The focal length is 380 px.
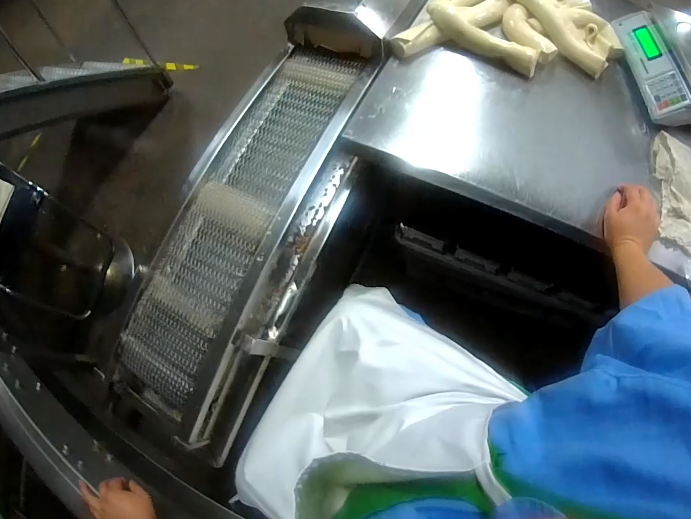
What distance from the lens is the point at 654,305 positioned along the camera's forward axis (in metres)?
0.269

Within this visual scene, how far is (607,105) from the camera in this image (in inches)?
21.47

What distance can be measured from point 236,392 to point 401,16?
0.736 metres

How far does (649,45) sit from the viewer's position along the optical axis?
498 millimetres

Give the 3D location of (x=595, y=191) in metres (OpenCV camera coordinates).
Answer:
(0.395, -0.101, 0.500)

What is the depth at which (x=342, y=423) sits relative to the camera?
56.8cm

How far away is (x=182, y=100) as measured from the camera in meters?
1.659

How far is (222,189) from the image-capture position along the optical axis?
60.0 centimetres

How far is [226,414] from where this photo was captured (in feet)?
1.955

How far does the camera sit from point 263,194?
58.0cm

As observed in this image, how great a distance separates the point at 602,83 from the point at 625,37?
6.21 inches

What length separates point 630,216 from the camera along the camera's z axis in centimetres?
43.4

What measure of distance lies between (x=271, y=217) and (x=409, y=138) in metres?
0.249

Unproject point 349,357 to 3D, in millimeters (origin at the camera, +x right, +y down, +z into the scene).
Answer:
(4, 160, 609)

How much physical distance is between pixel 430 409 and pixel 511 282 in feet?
1.148

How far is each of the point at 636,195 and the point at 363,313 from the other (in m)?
0.490

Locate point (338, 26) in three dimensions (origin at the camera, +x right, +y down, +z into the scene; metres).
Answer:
(-0.021, -0.414, 0.591)
